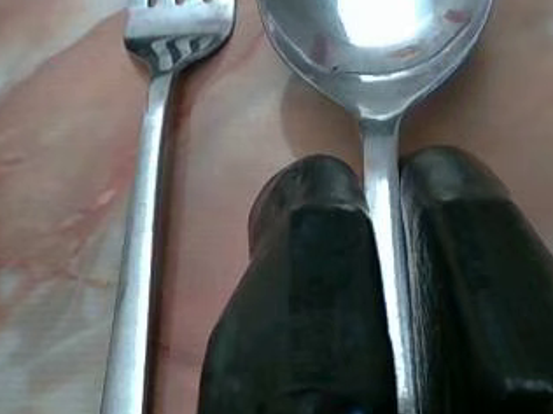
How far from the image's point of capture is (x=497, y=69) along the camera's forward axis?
13.1 centimetres

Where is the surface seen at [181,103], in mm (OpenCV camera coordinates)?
(-19, -20, 138)

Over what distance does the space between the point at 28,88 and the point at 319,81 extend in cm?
6.3

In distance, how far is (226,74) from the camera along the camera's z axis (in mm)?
139

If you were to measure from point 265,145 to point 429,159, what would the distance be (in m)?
0.035

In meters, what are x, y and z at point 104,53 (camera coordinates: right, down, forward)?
(-0.037, -0.033, 0.149)

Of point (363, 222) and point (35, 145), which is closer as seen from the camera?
point (363, 222)

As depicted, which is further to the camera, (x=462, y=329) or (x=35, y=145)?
(x=35, y=145)

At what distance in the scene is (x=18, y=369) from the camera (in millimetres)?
115

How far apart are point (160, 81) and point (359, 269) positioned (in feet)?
0.262

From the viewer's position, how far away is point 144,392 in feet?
0.353

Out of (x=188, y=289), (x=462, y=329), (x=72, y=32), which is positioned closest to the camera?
(x=462, y=329)

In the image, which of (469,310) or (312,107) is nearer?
(469,310)

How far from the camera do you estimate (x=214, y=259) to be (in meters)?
0.119

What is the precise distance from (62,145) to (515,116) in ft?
0.281

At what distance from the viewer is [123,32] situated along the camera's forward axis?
15.1 centimetres

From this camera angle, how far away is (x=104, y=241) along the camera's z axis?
0.410 feet

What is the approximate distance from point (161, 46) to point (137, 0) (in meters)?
0.016

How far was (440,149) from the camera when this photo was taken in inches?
4.28

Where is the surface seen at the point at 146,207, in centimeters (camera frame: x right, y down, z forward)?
(-2.3, 0.0, 12.3)

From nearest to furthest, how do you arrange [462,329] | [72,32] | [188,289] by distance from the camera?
1. [462,329]
2. [188,289]
3. [72,32]

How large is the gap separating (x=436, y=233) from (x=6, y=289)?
7.8 cm

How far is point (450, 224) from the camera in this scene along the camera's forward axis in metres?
0.082
